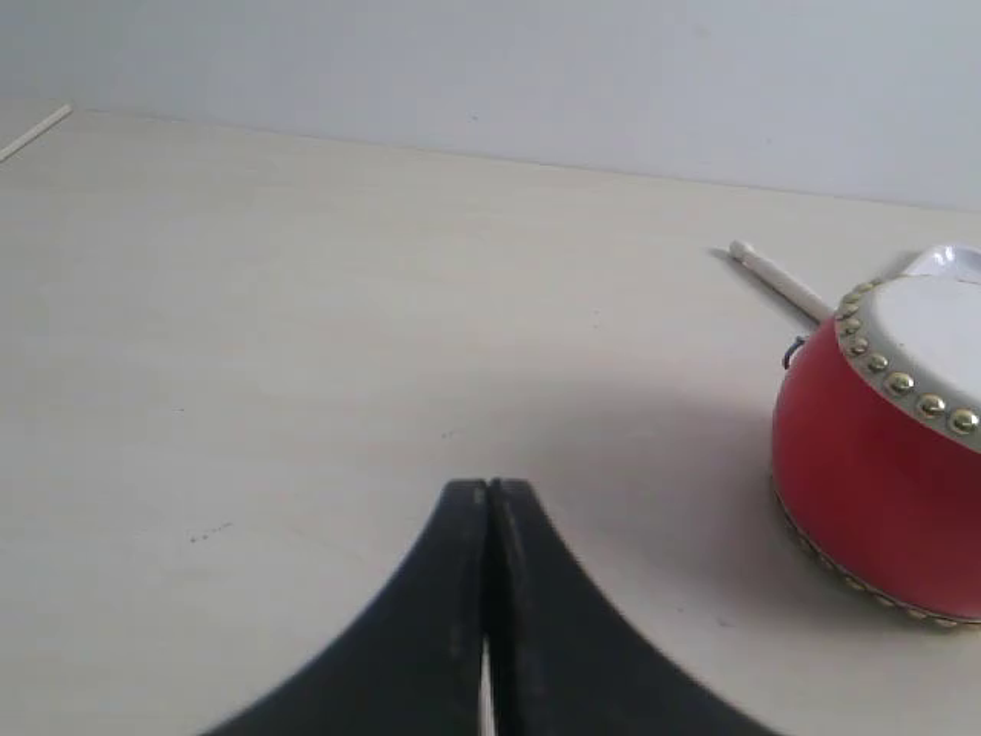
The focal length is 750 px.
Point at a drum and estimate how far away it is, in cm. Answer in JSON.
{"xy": [877, 436], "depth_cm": 28.8}
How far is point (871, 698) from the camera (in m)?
0.287
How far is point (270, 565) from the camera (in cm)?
30.8
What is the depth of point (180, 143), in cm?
63.0
